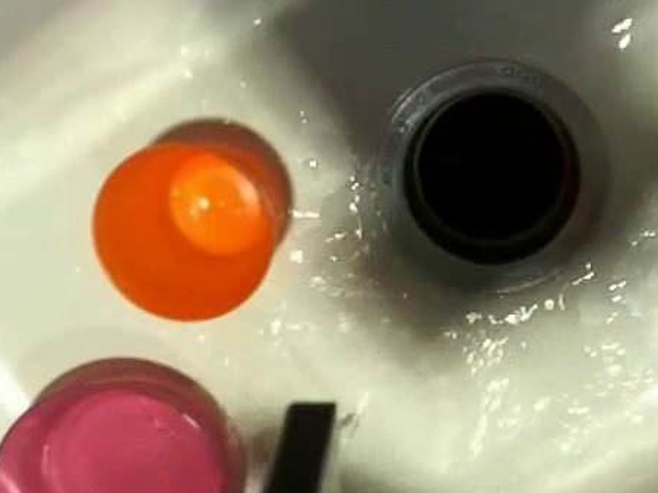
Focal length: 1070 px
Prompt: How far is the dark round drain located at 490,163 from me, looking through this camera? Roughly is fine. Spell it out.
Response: Twenty-one inches

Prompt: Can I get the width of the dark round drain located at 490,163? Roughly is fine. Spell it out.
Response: Three inches

